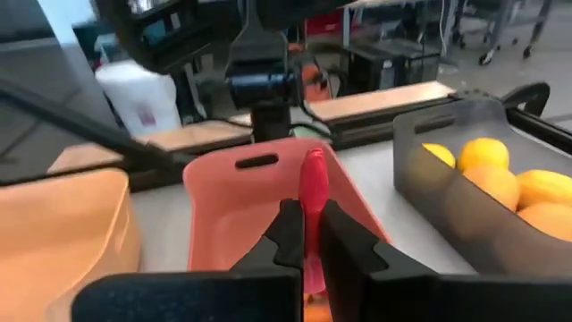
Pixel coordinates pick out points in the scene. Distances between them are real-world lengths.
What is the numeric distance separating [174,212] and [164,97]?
1927 mm

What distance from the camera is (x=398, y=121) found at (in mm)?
316

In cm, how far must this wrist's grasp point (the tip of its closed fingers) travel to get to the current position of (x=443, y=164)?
19.4

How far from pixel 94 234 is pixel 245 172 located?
0.568 ft

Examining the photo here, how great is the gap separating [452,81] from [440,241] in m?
3.041

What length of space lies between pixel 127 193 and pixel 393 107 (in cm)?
41.3

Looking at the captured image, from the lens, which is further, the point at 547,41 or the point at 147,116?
the point at 547,41

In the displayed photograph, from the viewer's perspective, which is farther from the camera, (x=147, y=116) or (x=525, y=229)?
(x=147, y=116)

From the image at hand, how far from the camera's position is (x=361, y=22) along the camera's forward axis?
136.81 inches

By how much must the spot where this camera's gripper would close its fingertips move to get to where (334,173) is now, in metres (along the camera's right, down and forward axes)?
(0.035, -0.009, 0.163)

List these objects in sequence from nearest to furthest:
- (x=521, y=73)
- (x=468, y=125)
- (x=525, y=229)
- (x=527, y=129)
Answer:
(x=525, y=229), (x=468, y=125), (x=527, y=129), (x=521, y=73)

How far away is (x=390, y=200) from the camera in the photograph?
32.8cm

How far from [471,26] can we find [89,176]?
4.396m

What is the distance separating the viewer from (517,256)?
0.667 ft

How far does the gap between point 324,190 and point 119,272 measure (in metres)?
0.207

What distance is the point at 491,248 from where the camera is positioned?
22.4 centimetres

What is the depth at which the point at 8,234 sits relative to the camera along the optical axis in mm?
282

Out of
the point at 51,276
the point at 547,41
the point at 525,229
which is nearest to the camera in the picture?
the point at 525,229

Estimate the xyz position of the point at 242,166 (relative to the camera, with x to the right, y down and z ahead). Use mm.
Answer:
(-47, 4, 310)

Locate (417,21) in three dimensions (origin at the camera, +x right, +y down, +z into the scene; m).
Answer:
(1.634, -1.767, 3.580)

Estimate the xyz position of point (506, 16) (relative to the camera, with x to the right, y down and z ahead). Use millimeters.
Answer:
(2403, -1601, 3138)

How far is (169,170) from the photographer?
1.227 ft

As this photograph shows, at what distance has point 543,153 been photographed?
314 millimetres

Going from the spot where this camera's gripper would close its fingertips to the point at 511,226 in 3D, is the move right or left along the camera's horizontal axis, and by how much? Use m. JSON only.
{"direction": "right", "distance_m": 0.146}

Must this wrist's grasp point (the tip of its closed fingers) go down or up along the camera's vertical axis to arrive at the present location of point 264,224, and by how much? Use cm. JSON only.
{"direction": "down", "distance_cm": 4.7}

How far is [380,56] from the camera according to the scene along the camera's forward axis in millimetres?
1956

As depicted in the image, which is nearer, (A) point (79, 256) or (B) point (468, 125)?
(A) point (79, 256)
